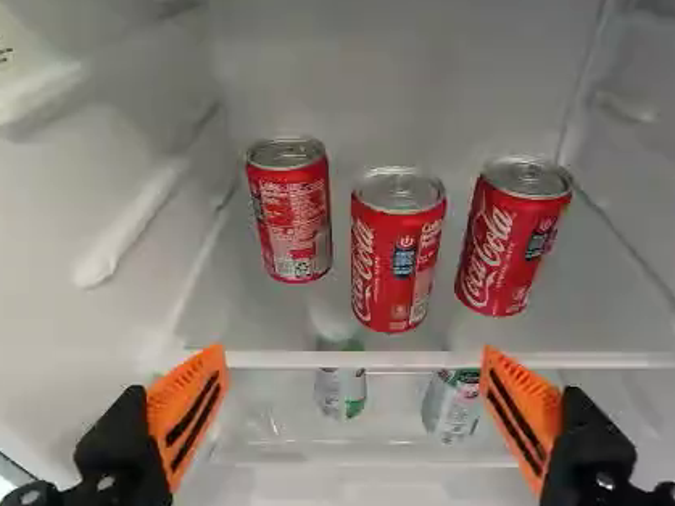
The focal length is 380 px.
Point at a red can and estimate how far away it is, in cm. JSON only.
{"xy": [522, 194], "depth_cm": 22.4}
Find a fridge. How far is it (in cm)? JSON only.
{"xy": [60, 58], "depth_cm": 18.6}
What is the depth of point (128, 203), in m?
0.246
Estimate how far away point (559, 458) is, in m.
0.119
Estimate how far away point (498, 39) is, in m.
0.365
